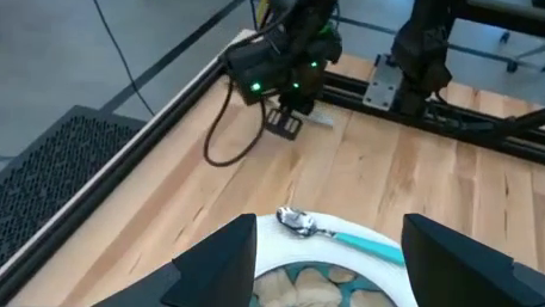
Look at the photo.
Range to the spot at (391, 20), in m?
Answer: Somewhere near 2.855 meters.
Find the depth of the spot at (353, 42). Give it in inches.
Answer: 102.7 inches or so.
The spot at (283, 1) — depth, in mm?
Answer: It's 469 millimeters away.
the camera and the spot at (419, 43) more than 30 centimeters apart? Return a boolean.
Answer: true
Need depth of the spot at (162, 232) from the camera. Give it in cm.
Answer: The depth is 51.8 centimeters.
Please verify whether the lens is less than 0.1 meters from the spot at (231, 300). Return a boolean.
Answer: true
